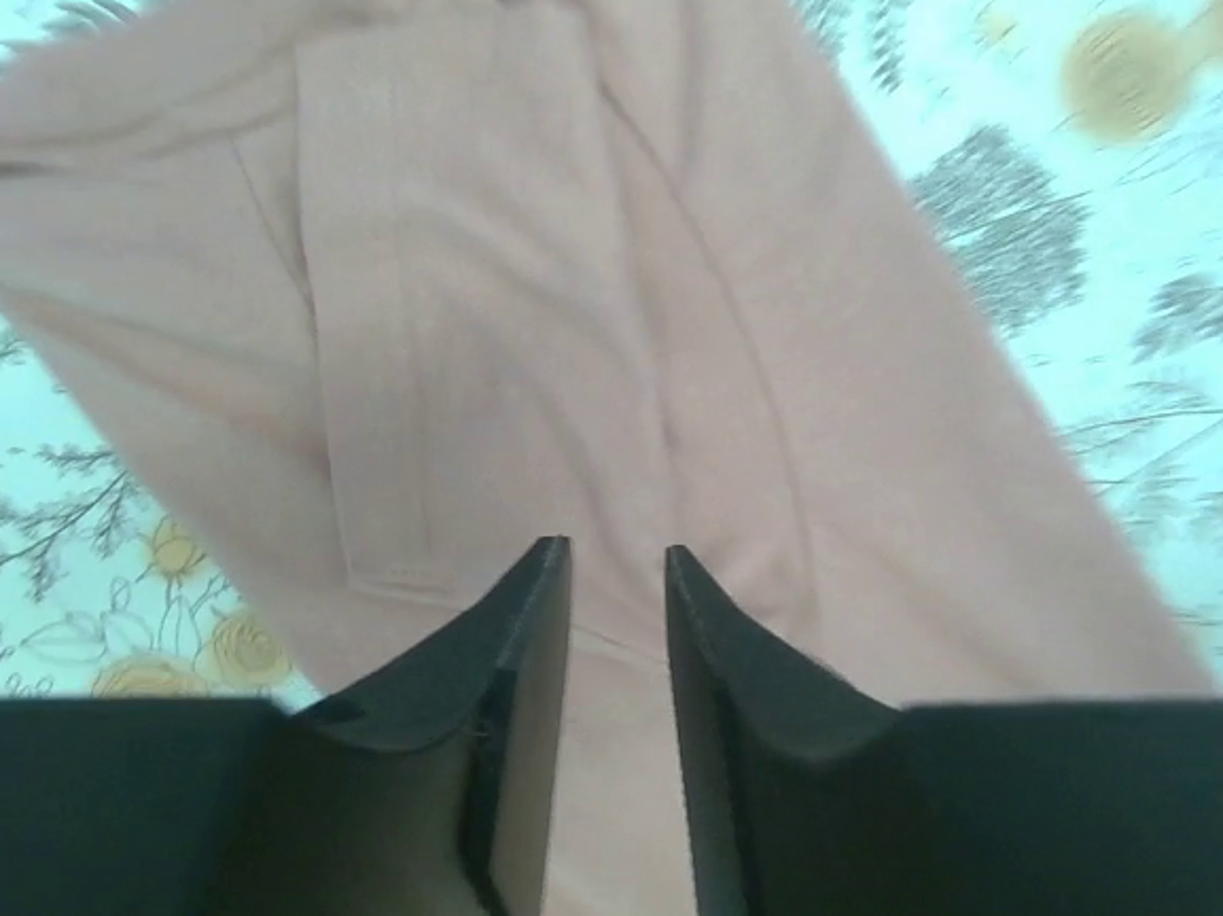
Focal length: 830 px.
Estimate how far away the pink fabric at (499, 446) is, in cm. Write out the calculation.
True size ≈ 23.3 cm
Opposite edges: (251, 601), (903, 196)
Size in pixels = sqrt((903 - 251)^2 + (601 - 196)^2) = 768 px
Depth = focal length * true size / size in pixels = 830 * 23.3 / 768 = 25.2 cm
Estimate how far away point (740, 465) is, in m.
0.254
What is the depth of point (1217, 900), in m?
0.029
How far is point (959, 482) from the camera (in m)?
0.256
